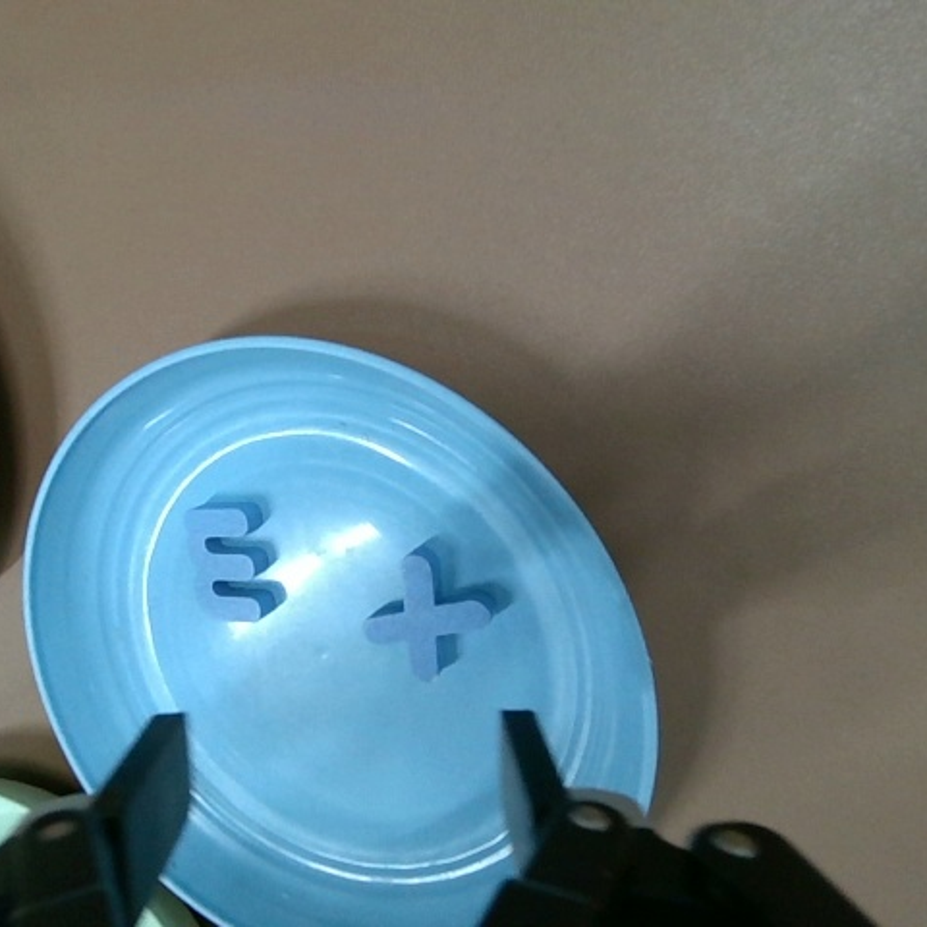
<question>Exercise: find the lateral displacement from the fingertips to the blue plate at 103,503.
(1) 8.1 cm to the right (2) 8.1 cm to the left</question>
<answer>(2)</answer>
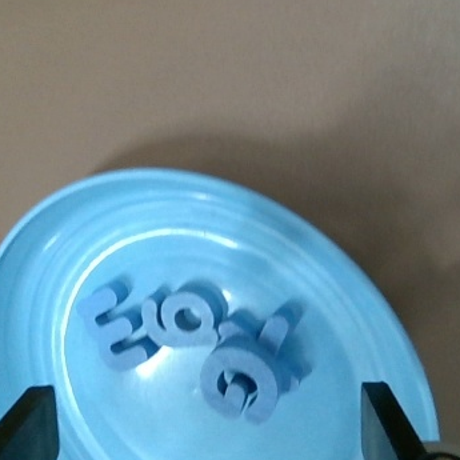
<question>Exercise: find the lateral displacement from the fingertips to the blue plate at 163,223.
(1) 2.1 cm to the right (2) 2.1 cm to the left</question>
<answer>(2)</answer>
